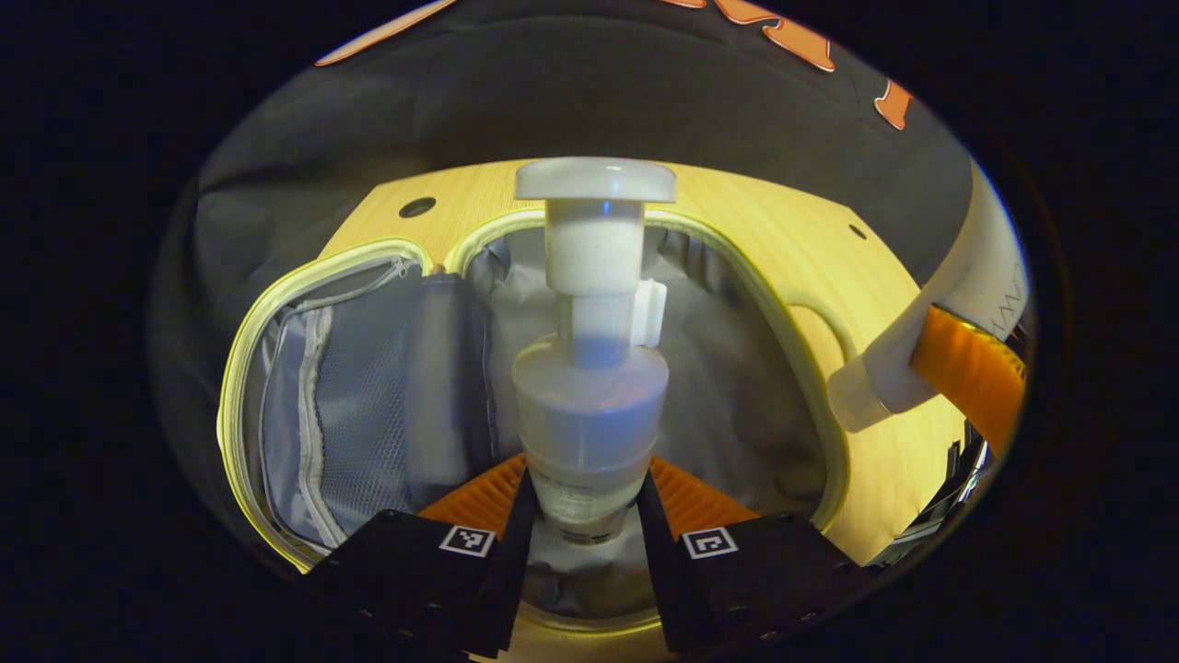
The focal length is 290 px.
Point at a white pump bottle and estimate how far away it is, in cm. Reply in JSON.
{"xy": [591, 371], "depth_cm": 8.2}
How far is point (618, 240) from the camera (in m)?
0.066
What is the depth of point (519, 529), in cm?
7.7
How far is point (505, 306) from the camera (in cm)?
23.9
